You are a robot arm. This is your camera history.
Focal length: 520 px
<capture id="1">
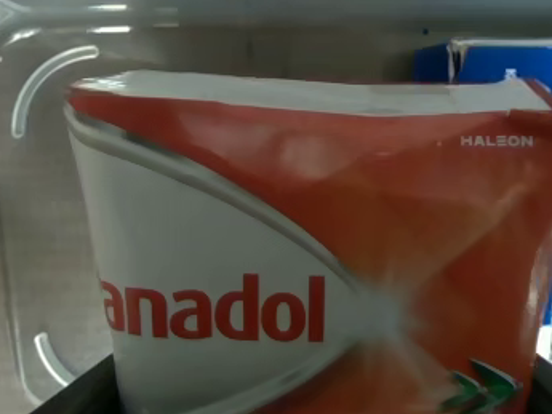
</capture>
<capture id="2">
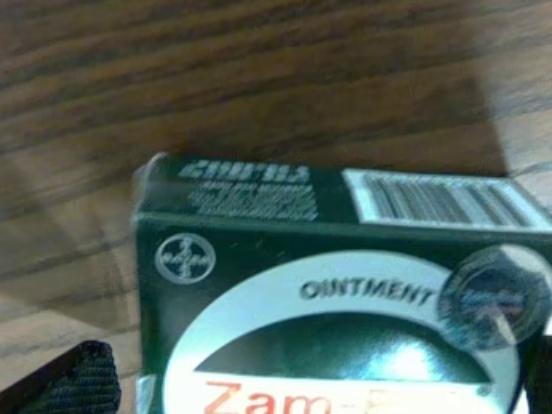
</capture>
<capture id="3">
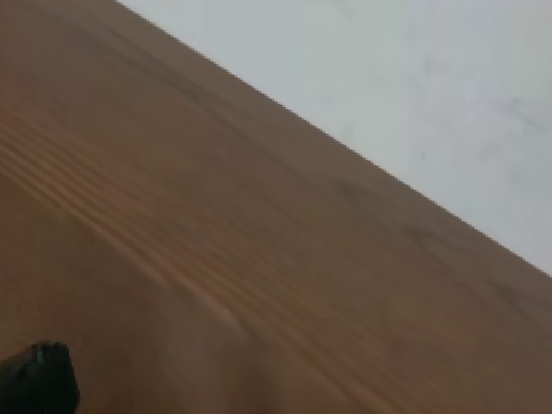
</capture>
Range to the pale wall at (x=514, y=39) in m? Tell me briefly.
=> It's roughly 0.516 m from the lens.
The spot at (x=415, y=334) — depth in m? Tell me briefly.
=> It's 0.410 m away.
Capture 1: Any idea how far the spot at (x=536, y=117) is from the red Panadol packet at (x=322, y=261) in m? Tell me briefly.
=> Estimated: 0.032 m.
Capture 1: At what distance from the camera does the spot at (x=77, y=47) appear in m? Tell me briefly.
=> I'd say 0.134 m.
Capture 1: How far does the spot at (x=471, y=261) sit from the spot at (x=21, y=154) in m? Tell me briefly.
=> Just about 0.119 m.
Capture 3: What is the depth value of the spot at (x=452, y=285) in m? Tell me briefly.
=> Approximately 0.492 m.
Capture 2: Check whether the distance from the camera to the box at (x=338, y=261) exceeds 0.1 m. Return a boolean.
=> false
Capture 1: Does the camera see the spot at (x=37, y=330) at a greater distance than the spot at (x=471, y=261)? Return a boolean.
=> true
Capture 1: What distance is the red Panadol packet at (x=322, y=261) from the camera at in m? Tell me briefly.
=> Close to 0.064 m.
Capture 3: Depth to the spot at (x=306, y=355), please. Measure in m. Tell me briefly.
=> Roughly 0.343 m from the viewpoint.
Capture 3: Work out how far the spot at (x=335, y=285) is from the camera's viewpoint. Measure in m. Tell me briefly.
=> The depth is 0.412 m.
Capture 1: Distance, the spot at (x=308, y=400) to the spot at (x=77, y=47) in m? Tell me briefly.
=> Roughly 0.108 m.
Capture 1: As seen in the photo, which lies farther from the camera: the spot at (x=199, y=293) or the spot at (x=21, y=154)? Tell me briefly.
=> The spot at (x=21, y=154), by depth.
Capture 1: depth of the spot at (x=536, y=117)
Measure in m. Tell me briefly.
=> 0.061 m from the camera.
